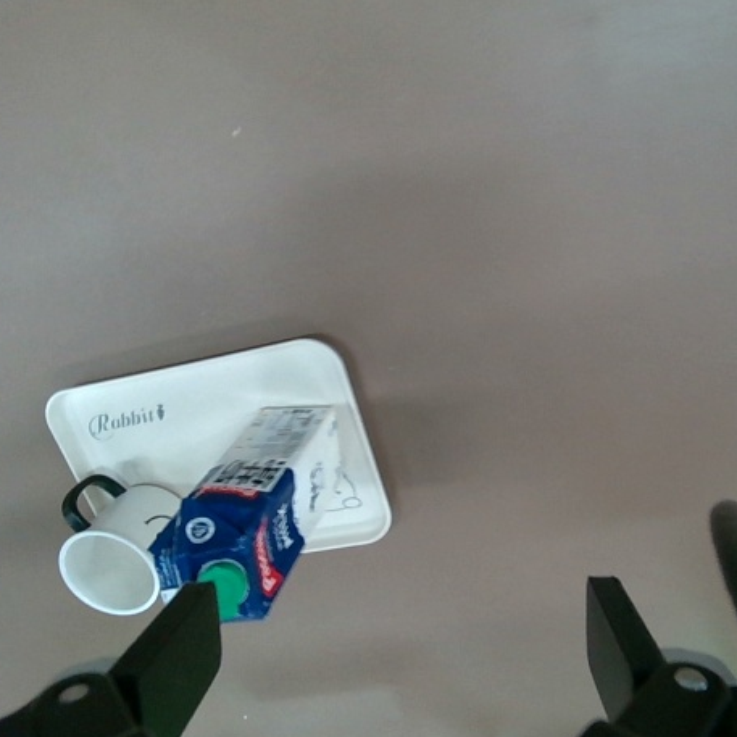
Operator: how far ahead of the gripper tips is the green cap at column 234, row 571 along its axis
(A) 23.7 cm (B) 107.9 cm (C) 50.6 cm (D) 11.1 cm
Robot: A
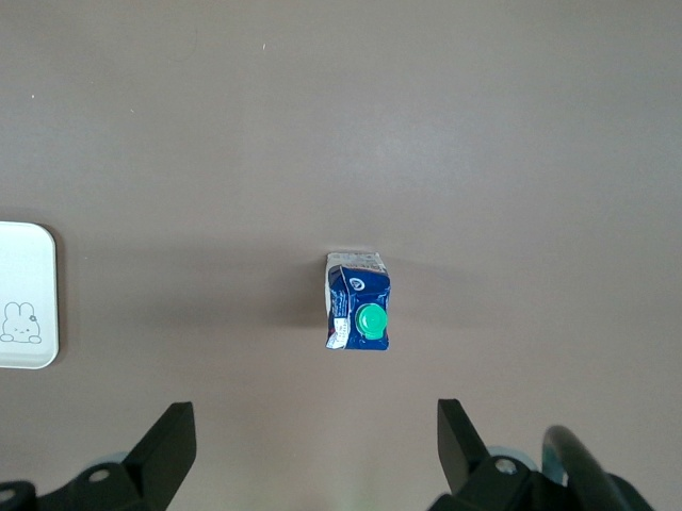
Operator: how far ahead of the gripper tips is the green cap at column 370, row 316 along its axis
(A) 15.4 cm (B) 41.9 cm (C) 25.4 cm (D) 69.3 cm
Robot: C
